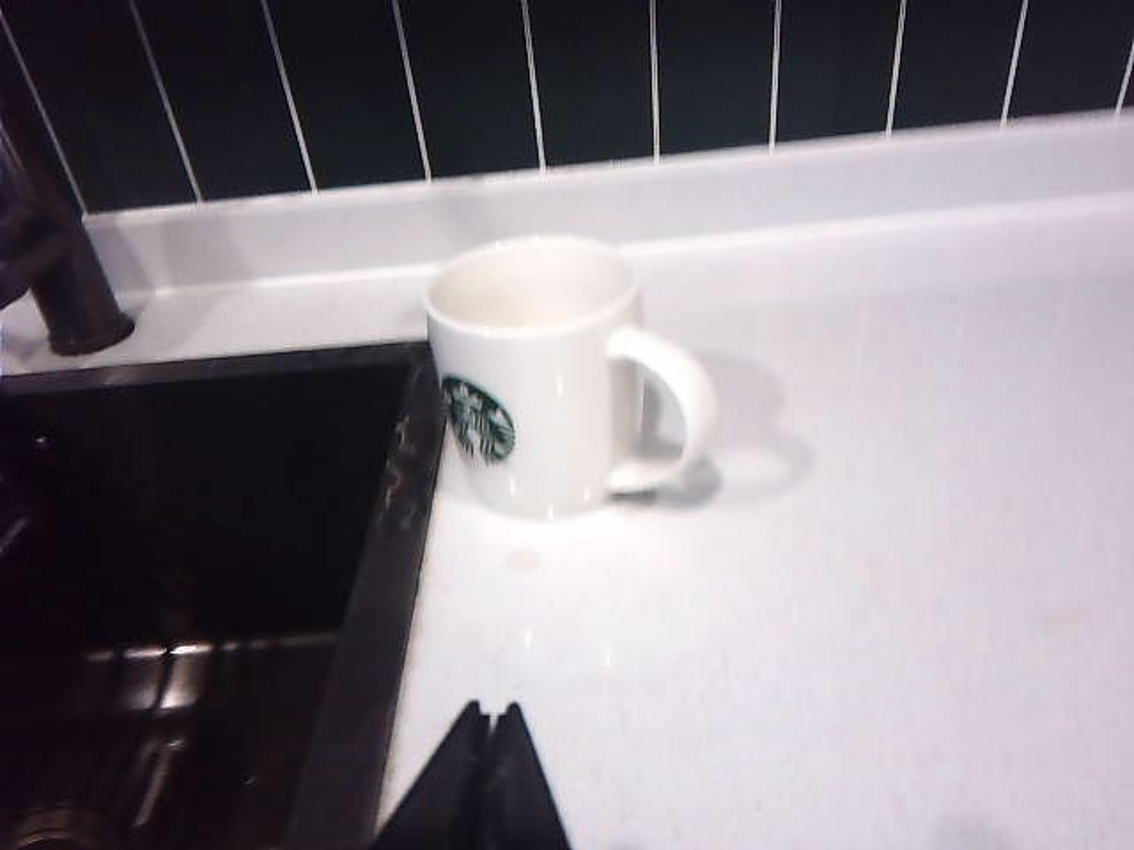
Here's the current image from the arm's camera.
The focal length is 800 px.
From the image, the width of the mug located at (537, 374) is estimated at 9 cm.
